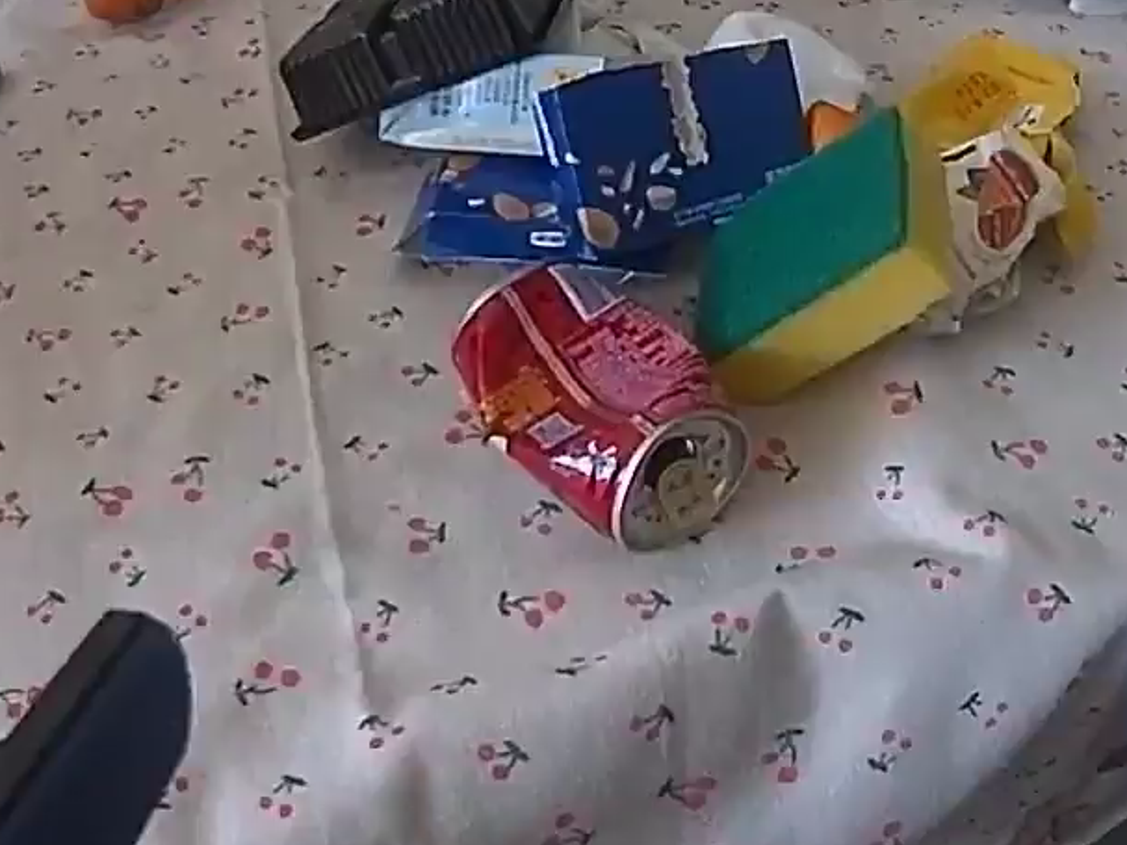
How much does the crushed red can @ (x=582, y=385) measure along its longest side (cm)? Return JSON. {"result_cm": 9.3}
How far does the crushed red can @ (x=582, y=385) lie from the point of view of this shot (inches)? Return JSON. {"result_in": 13.1}
